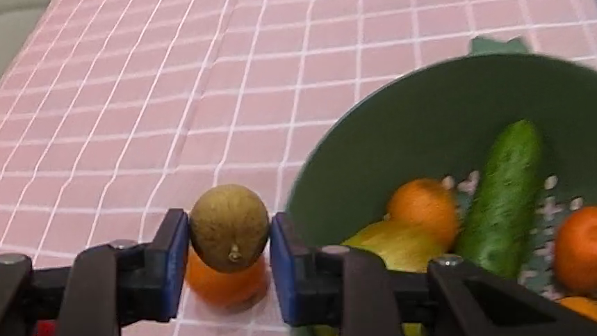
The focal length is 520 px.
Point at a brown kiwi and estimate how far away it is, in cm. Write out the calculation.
Position in the image: (229, 218)
Edge pixels: (229, 184), (229, 272)
Size in pixels = 272 - 184 = 88 px
Actual size ~ 2.4 cm
Depth = focal length * actual size / size in pixels = 520 * 2.4 / 88 = 14.2 cm
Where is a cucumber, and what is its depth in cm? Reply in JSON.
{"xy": [495, 236], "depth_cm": 21.8}
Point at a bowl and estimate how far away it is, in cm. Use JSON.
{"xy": [433, 124], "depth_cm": 26.6}
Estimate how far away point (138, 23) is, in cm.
56.5
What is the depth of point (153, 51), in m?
0.511
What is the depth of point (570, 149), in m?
0.237
